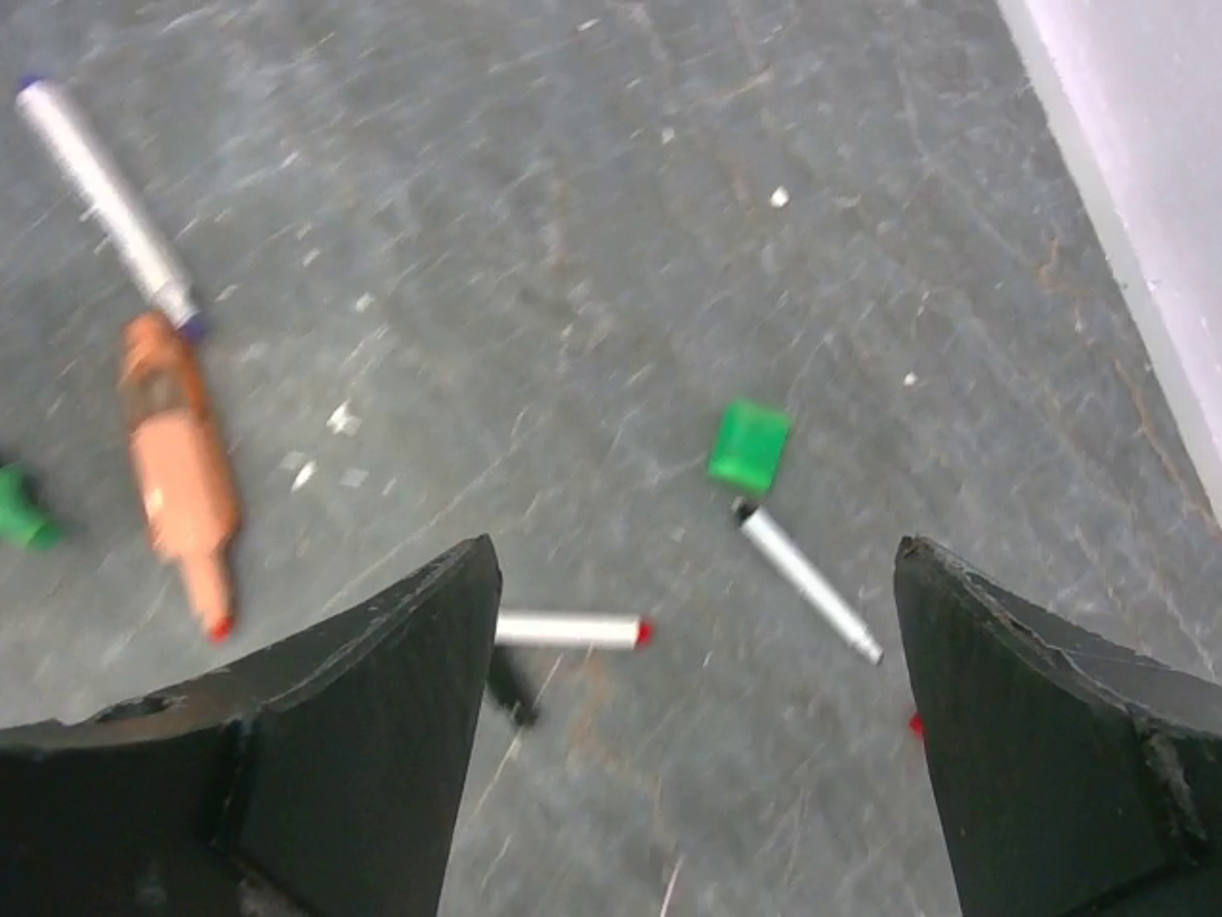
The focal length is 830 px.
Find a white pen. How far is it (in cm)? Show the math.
Location: (760, 530)
Endpoints: (735, 501), (878, 657)
Size in pixels = √((878 − 735)² + (657 − 501)²) = 212 px
Real size ≈ 8.6 cm
Distance from the camera = focal length × real size ÷ size in pixels = 830 × 8.6 ÷ 212 = 33.7 cm
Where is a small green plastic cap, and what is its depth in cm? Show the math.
Location: (745, 459)
Endpoints: (737, 483), (762, 405)
Size in pixels = √((762 − 737)² + (483 − 405)²) = 82 px
Real size ≈ 3.3 cm
Distance from the camera = focal length × real size ÷ size in pixels = 830 × 3.3 ÷ 82 = 33.4 cm
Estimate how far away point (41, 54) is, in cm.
30.6
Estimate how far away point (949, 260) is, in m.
0.376
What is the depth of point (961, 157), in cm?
38.6
